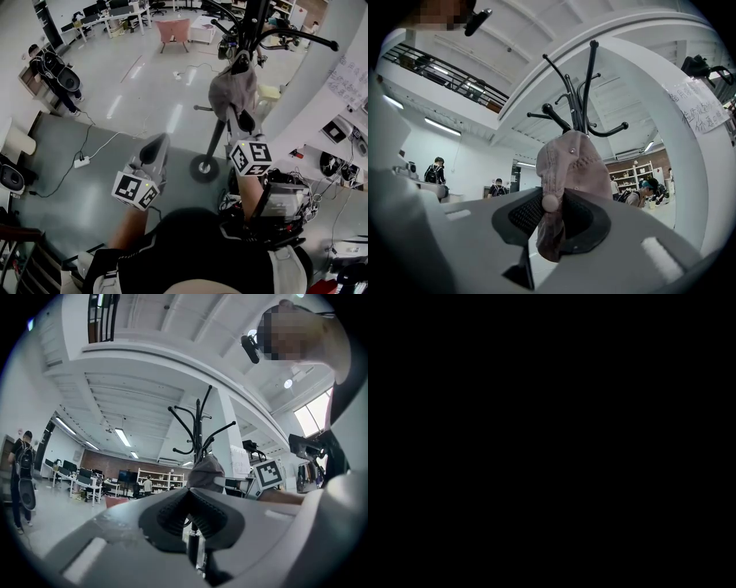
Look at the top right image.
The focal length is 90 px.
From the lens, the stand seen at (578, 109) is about 26 cm away.
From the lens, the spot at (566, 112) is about 167 cm away.
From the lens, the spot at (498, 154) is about 272 cm away.
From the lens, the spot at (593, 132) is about 23 cm away.
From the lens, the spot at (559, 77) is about 87 cm away.
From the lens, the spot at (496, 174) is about 250 cm away.
